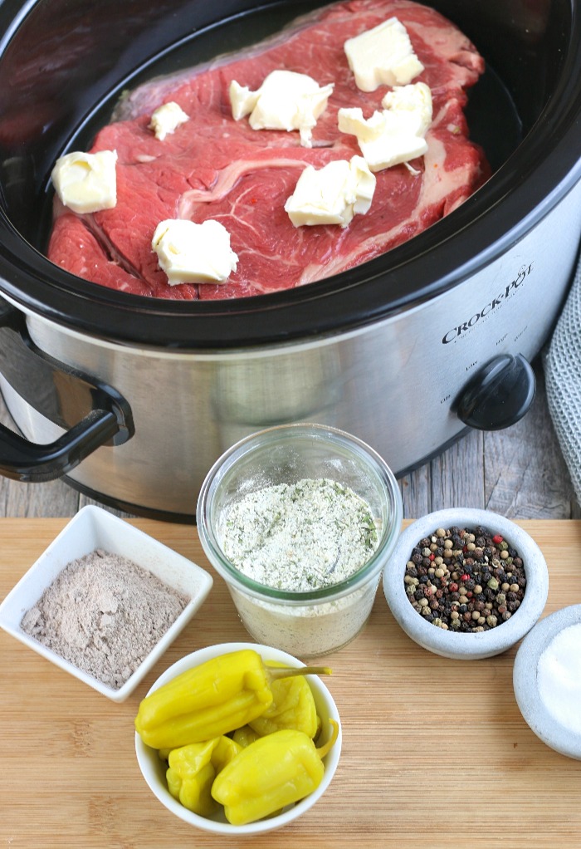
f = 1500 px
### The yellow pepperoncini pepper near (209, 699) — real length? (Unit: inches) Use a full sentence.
Based on the photo, the length of the yellow pepperoncini pepper near (209, 699) is estimated at 3.2 inches.

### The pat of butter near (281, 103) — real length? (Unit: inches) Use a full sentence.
Based on the photo, the length of the pat of butter near (281, 103) is estimated at 1.9 inches.

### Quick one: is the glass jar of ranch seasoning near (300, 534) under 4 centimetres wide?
no

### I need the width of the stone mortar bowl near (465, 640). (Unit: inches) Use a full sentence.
Width-wise, the stone mortar bowl near (465, 640) comes in at 2.9 inches.

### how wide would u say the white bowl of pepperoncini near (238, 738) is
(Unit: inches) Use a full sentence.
The true width of the white bowl of pepperoncini near (238, 738) is 3.3 inches.

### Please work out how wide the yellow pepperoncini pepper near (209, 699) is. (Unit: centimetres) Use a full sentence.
In reality, the yellow pepperoncini pepper near (209, 699) is 3.0 centimetres wide.

